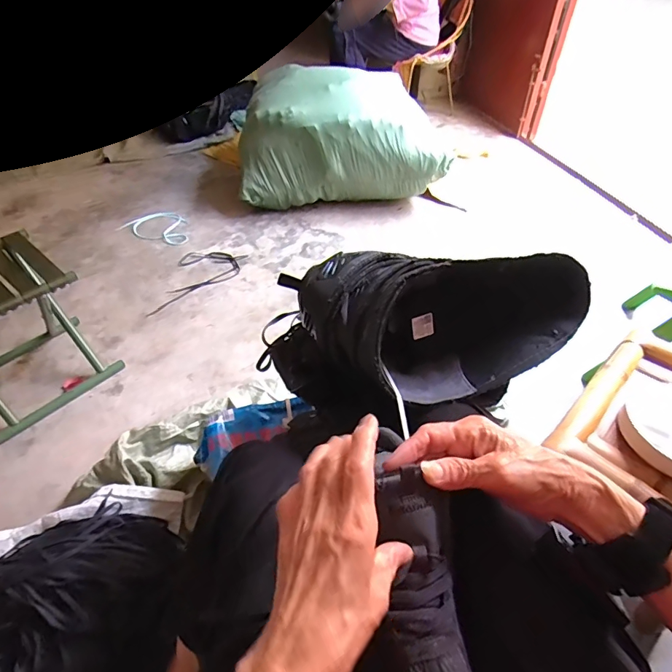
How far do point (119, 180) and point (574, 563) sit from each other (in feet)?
7.00

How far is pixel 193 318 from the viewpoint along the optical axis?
48.98 inches

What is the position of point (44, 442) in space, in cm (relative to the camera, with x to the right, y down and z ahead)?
(-64.4, 23.6, 96.1)

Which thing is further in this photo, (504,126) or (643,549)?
(504,126)

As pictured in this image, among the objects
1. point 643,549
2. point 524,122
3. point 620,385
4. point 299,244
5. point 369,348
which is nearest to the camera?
point 643,549

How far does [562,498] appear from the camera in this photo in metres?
0.32

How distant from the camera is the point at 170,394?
1055mm

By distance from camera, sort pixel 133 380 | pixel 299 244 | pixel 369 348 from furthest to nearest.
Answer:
pixel 299 244, pixel 133 380, pixel 369 348

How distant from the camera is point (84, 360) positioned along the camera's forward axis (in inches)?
44.32

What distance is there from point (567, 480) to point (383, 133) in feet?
4.55

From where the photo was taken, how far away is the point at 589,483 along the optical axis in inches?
12.52

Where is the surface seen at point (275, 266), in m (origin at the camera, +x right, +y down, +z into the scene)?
(-0.201, -0.229, 1.435)

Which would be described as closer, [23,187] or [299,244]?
[299,244]

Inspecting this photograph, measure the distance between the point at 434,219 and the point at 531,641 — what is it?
1509 millimetres

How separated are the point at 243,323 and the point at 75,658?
80.4 cm

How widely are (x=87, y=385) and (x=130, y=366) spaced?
10.7 cm

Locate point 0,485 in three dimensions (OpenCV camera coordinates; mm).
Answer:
(-687, 305, 892)

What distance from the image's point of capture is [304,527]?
283 millimetres

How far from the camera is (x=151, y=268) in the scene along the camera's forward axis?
55.86 inches

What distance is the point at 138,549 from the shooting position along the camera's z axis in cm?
69.7

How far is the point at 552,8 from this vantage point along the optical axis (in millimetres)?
1806

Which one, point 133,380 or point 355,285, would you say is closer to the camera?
point 355,285

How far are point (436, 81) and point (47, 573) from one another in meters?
2.72
